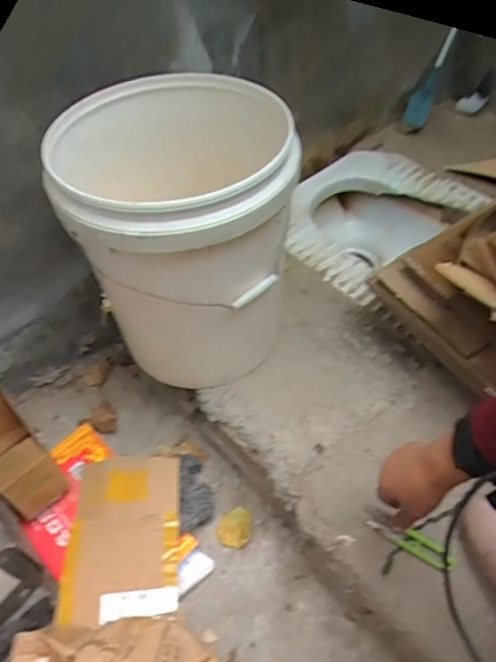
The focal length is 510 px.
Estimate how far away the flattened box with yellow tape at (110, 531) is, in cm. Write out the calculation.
Endpoints: (113, 457), (112, 622)
Physical size ≈ 24.0 cm
Apparent size = √((113 − 112)² + (622 − 457)²) = 165 px
Depth = focal length × physical size / apparent size = 510 × 24.0 / 165 = 74.2 cm
